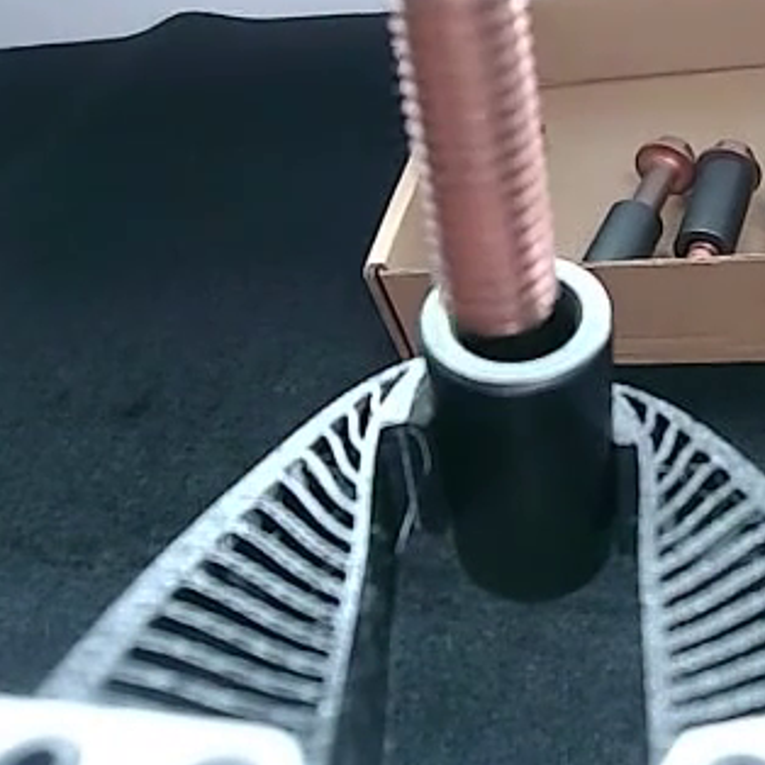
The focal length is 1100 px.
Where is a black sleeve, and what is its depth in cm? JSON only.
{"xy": [520, 437], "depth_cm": 11.3}
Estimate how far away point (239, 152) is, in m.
0.446
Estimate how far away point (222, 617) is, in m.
0.092
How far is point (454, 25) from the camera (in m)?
0.097
